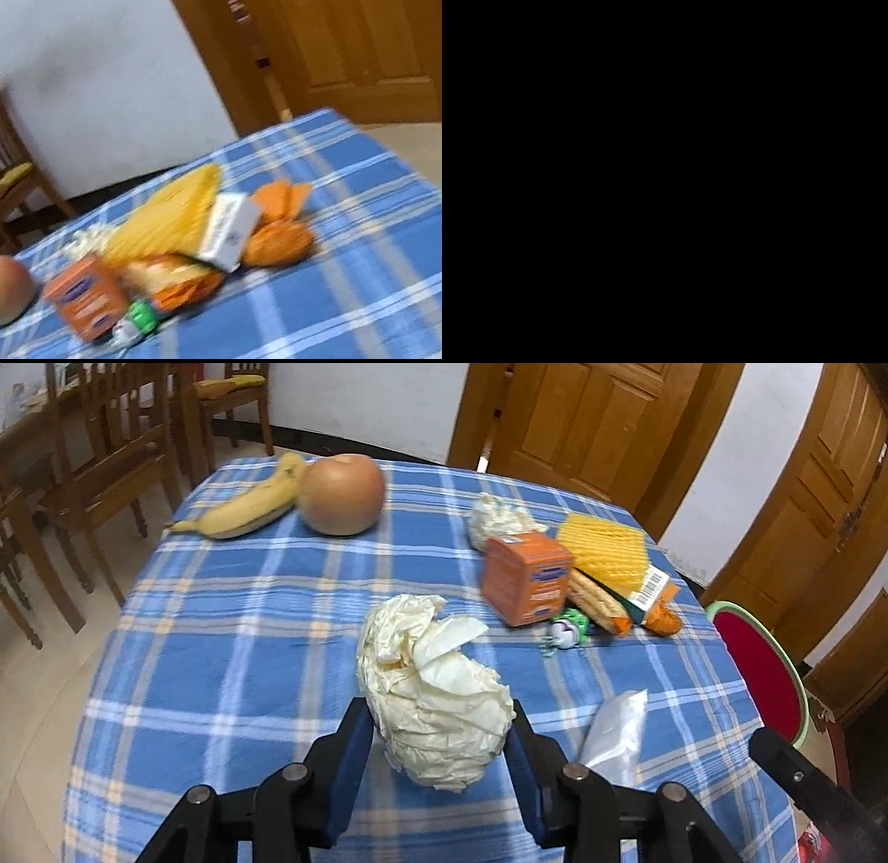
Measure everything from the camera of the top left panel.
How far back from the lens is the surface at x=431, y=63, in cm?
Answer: 133 centimeters.
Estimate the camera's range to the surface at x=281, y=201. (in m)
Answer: 0.28 meters.
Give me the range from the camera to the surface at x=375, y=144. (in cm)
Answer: 36 centimeters.
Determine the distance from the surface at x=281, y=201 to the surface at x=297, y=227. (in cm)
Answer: 3 centimeters.
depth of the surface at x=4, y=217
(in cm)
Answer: 160 centimeters.
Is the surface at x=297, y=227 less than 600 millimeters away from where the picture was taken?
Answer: Yes.
